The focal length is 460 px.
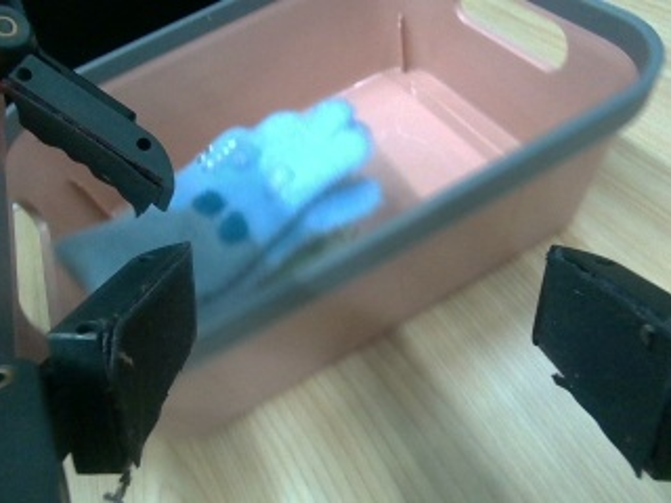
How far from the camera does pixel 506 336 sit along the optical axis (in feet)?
0.69

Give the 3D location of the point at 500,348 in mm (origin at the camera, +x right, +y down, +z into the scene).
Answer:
(73, 44, 206)

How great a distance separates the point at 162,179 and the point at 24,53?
4.1 centimetres

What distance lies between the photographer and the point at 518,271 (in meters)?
0.23

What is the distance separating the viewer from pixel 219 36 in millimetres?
262

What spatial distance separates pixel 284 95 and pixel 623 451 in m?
0.28

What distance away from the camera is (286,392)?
0.21m

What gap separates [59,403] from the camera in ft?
0.20

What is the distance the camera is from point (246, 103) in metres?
0.30

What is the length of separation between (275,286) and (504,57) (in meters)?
0.19

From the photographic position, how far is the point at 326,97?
32.0 cm

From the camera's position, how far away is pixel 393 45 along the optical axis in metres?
0.31

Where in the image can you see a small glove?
(282,183)

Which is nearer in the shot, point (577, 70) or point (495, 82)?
point (577, 70)

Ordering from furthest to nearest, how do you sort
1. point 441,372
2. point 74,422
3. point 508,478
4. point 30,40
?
point 441,372, point 508,478, point 30,40, point 74,422

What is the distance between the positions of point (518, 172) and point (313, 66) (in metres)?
0.19

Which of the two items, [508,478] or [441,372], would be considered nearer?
[508,478]

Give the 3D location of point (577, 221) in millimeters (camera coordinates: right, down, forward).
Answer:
(123, -16, 236)
